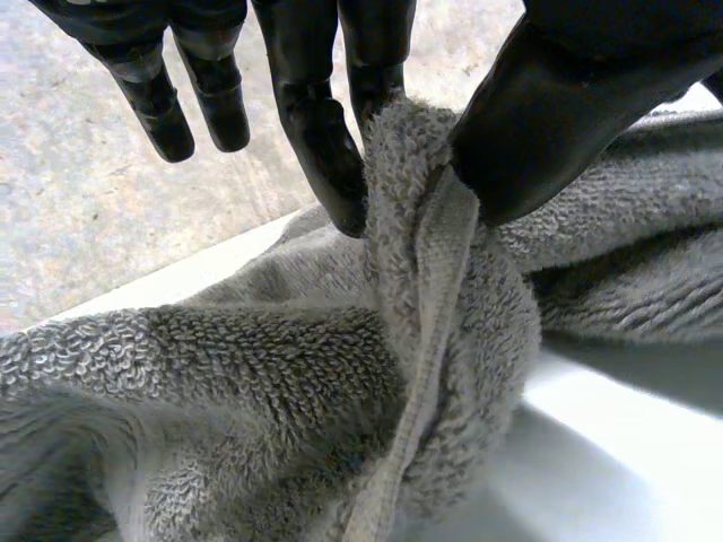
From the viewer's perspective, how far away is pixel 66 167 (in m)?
0.563

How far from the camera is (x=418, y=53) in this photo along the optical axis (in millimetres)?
712

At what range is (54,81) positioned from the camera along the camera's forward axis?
540mm

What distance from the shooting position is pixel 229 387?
0.390ft

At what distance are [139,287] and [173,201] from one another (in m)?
0.130

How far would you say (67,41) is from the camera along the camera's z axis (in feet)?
1.761

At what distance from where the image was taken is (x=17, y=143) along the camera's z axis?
1.767ft

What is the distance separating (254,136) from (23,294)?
372mm

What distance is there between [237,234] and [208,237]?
0.042 meters

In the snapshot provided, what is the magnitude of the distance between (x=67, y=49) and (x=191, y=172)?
0.649 feet

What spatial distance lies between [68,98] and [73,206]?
0.133 metres

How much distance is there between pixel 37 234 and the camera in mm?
565

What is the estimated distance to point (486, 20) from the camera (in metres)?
0.746

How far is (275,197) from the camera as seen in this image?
2.203ft

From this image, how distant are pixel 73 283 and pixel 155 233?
0.124 metres

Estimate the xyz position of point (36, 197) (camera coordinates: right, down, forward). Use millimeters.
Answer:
(-413, -99, 557)

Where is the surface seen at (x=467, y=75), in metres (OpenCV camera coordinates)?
(0.178, -0.341, 0.753)

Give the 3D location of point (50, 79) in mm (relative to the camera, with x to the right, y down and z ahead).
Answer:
(-383, -239, 538)
